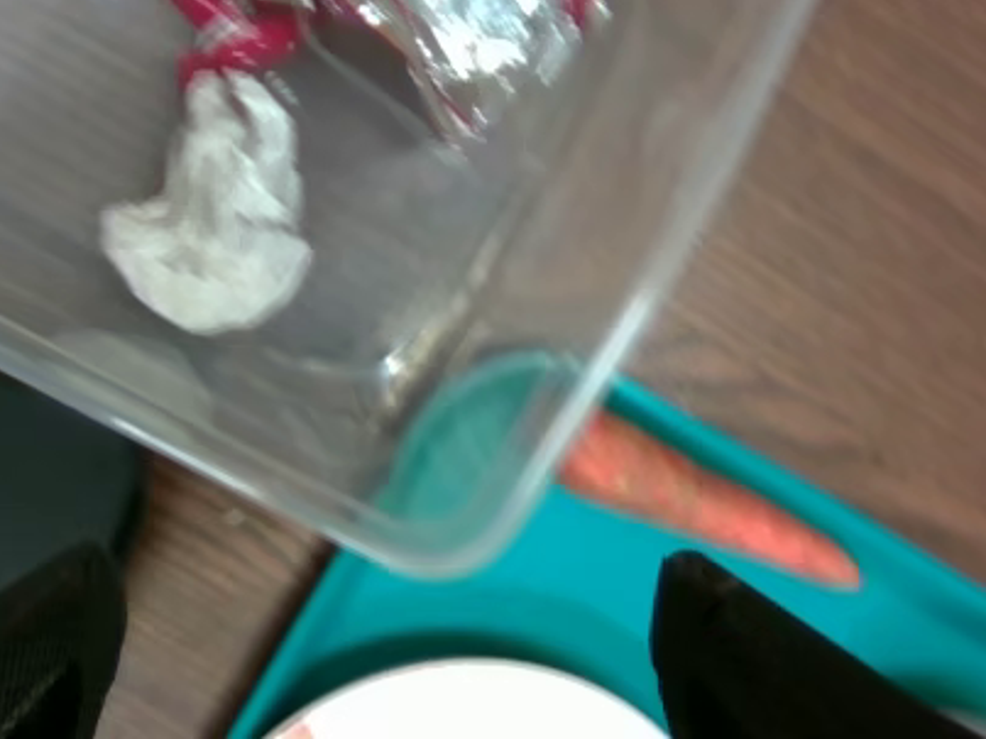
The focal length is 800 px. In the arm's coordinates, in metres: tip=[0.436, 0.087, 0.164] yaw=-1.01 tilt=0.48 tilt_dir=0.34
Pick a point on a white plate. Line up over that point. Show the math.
White plate: at (451, 698)
Going straight down, the gripper lands at: (329, 412)
Gap right in the picture ~ 0.040 m
Gap up in the picture ~ -0.092 m
Picture right, in the arm's axes = (cos(yaw), sin(yaw)) = (cos(-1.01), sin(-1.01)) = (0.532, -0.847)
Picture up, in the arm's axes = (-sin(yaw), cos(yaw)) = (0.847, 0.532)
Move = gap right * picture right + gap up * picture up = 0.040 * (0.532, -0.847) + (-0.092) * (0.847, 0.532) = (-0.057, -0.083) m
Goal = tip + move = (0.436, 0.087) + (-0.057, -0.083) = (0.379, 0.004) m
Length of the move = sqrt((-0.057)**2 + (-0.083)**2) = 0.101 m
Lined up before the move (within 0.02 m)? 0.101 >= 0.02, so no
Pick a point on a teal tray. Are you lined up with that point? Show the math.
Teal tray: at (549, 608)
Going straight down, the gripper lands at: (329, 412)
Gap right in the picture ~ 0.075 m
Gap up in the picture ~ -0.067 m
Picture right, in the arm's axes = (cos(yaw), sin(yaw)) = (cos(-1.01), sin(-1.01)) = (0.532, -0.847)
Picture up, in the arm's axes = (-sin(yaw), cos(yaw)) = (0.847, 0.532)
Move = gap right * picture right + gap up * picture up = 0.075 * (0.532, -0.847) + (-0.067) * (0.847, 0.532) = (-0.017, -0.099) m
Goal = tip + move = (0.436, 0.087) + (-0.017, -0.099) = (0.419, -0.012) m
Length of the move = sqrt((-0.017)**2 + (-0.099)**2) = 0.100 m
Lined up (within 0.02 m)? 0.100 >= 0.02, so no
